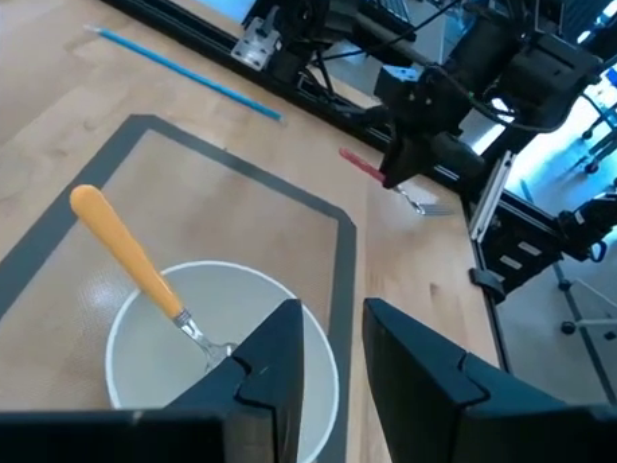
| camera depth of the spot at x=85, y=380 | 11.2 in |
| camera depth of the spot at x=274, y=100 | 26.0 in |
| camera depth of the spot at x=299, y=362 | 3.3 in |
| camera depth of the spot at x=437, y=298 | 21.1 in |
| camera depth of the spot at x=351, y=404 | 14.6 in |
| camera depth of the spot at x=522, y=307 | 90.9 in |
